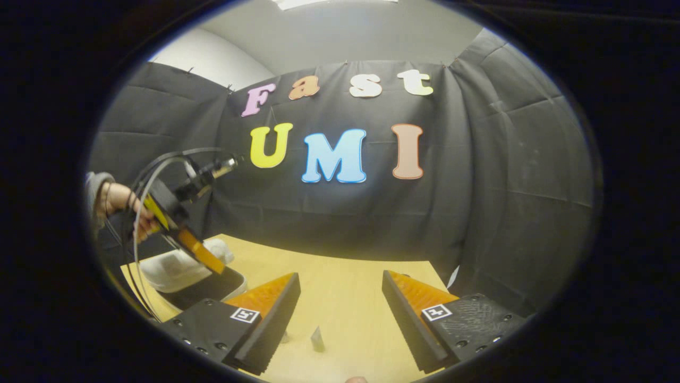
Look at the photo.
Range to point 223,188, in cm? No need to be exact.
104 cm

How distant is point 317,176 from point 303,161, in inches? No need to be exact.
5 in

